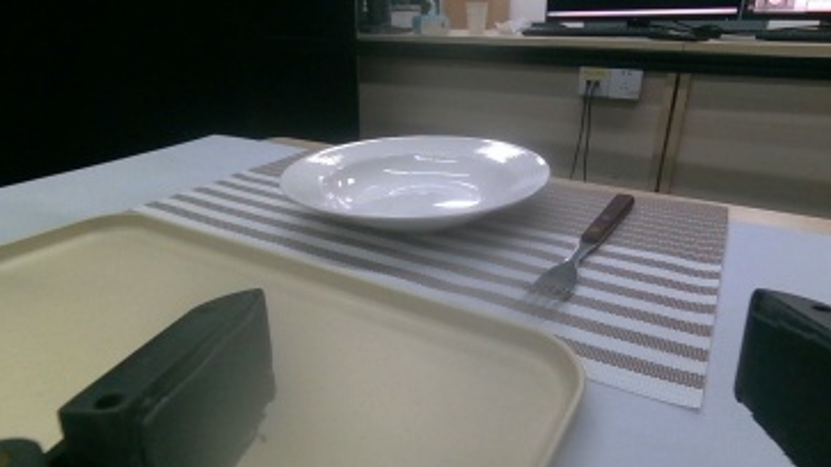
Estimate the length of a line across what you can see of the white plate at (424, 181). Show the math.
Real size ~ 19.5 cm
Edges: (282, 184), (543, 184)
Size in pixels = 543 - 282 = 261 px
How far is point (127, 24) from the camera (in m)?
0.86
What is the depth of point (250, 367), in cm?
7.9
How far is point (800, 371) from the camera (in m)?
0.07
